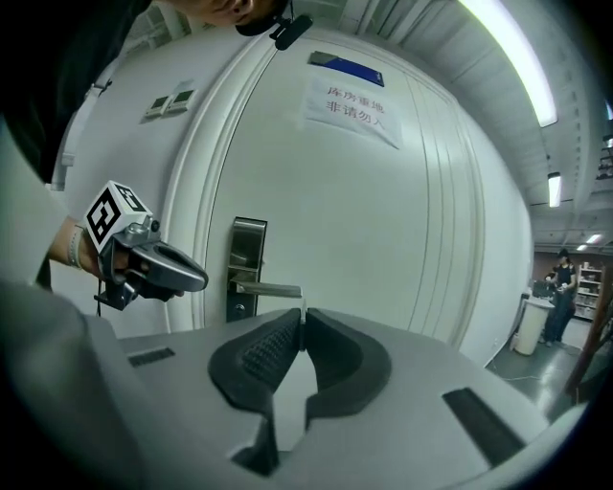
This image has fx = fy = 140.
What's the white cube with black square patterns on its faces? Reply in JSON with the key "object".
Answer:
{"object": "fiducial marker cube"}
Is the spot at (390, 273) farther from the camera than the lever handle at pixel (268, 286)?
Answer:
Yes
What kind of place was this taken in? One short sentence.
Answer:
It's an indoor workspace with white walls and long ceiling lights.
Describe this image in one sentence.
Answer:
A fisheye view past dark gripper fingers shows a closed pale door with a metal lever handle and a paper sign, while a person on the left holds a gripper device with a marker cube on it.
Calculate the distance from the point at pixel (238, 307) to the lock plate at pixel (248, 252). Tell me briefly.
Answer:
They're about 5.0 inches apart.
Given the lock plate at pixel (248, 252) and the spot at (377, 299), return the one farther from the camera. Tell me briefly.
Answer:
The more distant is the spot at (377, 299).
